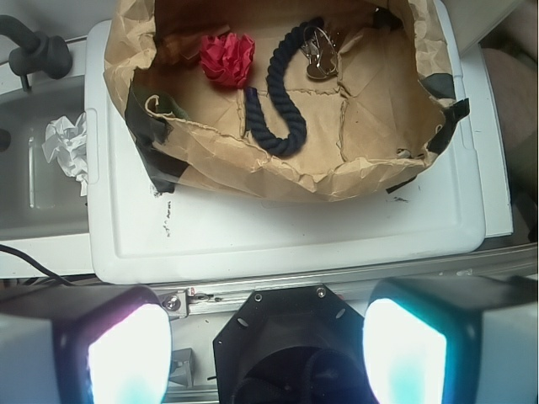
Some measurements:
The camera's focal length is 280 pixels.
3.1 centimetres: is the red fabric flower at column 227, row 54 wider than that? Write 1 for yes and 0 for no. 1
